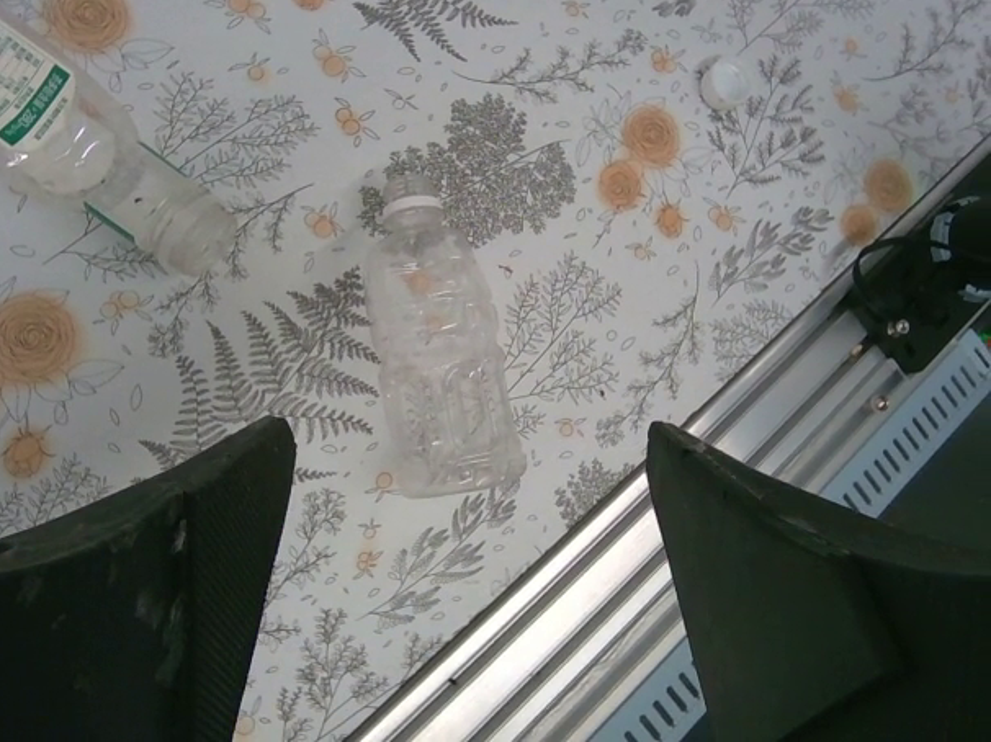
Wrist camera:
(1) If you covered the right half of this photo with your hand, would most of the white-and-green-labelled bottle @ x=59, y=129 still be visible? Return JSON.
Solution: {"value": "yes"}
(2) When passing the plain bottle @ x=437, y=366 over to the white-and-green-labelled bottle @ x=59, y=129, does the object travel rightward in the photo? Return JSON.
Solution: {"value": "no"}
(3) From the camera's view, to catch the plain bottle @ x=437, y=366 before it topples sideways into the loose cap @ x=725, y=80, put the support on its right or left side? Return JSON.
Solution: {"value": "right"}
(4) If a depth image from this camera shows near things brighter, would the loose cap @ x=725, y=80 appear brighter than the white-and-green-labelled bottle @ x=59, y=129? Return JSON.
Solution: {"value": "no"}
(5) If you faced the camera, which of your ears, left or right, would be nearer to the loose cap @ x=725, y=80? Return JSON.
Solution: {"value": "left"}
